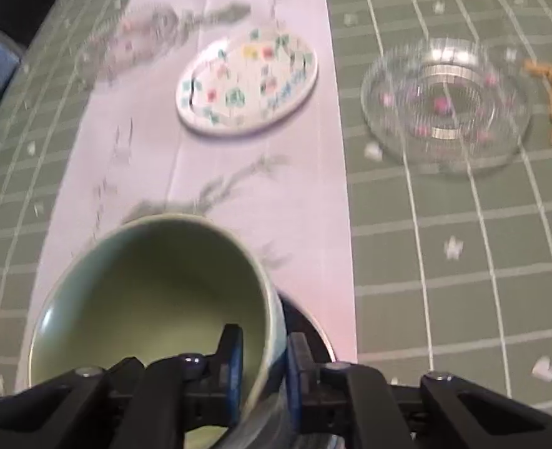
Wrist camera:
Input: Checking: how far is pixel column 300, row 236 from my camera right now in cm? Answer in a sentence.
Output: Pixel column 300, row 236 sits about 35.6 centimeters away.
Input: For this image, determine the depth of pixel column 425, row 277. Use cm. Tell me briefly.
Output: 31.3 centimeters.
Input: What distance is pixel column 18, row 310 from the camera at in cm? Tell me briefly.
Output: 39.8 centimeters.
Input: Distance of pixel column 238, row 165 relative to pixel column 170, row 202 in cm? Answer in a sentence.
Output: I'd say 6.9 centimeters.
